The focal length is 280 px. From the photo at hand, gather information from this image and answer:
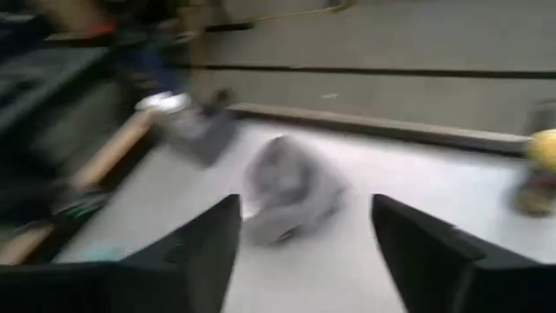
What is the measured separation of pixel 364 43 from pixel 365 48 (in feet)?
0.217

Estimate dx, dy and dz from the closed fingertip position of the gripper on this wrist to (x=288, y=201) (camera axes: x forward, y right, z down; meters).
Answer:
(0.293, -0.003, 0.044)

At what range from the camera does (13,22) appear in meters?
1.346

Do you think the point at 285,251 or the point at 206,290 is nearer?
the point at 206,290

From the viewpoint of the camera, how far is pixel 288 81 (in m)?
2.310

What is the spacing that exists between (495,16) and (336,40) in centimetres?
116.0

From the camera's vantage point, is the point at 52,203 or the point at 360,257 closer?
the point at 360,257

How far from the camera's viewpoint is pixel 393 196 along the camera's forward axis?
1.359 ft

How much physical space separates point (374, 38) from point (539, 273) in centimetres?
257.7

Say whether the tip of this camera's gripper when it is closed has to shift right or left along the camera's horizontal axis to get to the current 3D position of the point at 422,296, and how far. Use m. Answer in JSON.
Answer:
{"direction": "right", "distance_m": 0.027}

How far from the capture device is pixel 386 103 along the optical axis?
179.9cm

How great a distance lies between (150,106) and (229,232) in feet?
1.945

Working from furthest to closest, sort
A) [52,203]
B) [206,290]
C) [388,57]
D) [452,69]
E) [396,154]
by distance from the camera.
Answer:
1. [388,57]
2. [452,69]
3. [52,203]
4. [396,154]
5. [206,290]

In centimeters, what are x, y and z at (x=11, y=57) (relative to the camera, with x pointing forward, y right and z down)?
(101.2, -98.8, -36.1)

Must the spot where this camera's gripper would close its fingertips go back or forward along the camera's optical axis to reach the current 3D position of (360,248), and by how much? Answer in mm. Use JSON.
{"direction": "forward", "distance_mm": 272}

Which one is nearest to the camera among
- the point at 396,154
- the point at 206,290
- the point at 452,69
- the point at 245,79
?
the point at 206,290

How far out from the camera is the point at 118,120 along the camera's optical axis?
2.719 meters

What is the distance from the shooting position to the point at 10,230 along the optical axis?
497 mm

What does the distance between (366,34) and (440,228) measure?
8.653 feet

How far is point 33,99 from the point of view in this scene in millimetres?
789

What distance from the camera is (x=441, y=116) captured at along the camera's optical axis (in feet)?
5.215

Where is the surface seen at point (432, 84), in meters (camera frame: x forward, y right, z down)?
(1.774, 0.946, -0.461)

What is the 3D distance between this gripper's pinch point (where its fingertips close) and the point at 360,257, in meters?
0.303

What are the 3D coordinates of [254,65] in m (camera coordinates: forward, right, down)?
(2.667, -0.278, -0.871)

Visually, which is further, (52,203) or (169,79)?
(169,79)

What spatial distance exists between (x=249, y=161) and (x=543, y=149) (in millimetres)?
430

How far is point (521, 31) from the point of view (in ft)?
5.974
